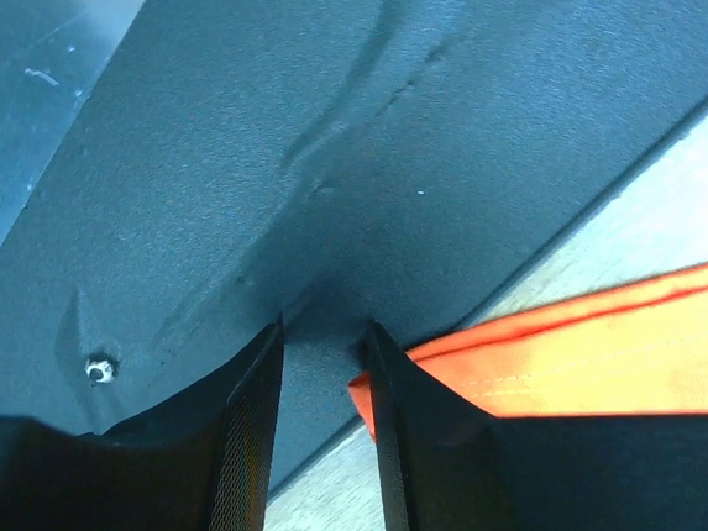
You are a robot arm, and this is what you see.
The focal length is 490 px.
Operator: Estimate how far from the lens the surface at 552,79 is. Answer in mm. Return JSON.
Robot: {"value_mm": 122}
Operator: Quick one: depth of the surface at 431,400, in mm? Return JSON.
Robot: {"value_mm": 88}
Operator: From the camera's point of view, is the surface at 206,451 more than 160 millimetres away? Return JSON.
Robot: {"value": false}
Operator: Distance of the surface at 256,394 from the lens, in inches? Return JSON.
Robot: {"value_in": 4.1}
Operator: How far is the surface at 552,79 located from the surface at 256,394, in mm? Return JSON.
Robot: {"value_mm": 103}
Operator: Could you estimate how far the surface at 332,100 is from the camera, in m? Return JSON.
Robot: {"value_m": 0.127}
